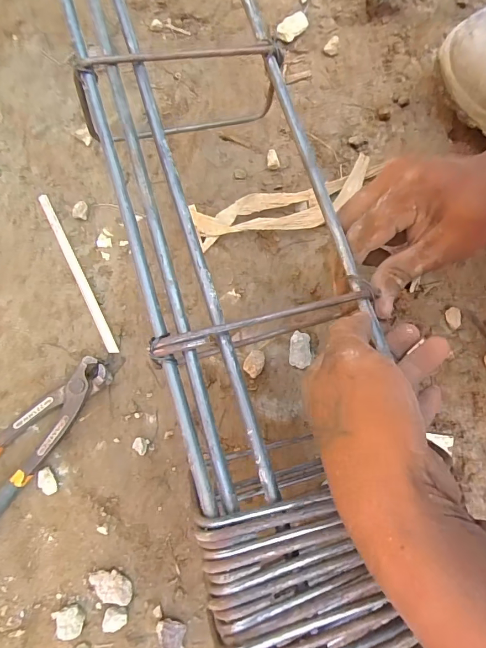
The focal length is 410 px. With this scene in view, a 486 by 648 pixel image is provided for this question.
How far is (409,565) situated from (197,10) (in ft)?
1.73

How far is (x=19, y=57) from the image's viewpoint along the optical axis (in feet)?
1.47

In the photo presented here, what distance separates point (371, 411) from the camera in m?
0.17

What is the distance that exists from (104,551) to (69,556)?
0.03m

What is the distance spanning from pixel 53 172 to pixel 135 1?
0.741 feet

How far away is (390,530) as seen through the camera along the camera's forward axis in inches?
5.80

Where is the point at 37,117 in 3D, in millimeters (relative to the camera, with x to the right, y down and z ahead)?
(-216, -216, 435)

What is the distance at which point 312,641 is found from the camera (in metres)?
0.19

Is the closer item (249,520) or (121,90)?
(249,520)

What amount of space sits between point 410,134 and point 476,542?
0.39 m

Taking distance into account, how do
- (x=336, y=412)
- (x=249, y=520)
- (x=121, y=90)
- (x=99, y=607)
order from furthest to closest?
(x=99, y=607)
(x=121, y=90)
(x=249, y=520)
(x=336, y=412)

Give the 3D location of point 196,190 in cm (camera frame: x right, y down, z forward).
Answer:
(-4.6, -13.1, 40.8)

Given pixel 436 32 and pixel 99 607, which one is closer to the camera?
pixel 99 607

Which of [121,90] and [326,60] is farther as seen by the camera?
[326,60]

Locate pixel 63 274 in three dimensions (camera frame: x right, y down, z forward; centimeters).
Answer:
(-17.1, -4.8, 39.5)

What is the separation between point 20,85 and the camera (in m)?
0.44

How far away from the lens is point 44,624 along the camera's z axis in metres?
0.32

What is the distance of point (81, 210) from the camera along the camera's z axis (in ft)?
1.31

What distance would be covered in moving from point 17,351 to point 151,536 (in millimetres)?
200

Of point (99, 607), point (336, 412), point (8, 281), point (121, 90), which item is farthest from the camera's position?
point (8, 281)

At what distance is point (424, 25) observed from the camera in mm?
453

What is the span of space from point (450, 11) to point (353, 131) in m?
0.20

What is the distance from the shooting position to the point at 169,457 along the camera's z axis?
348 millimetres
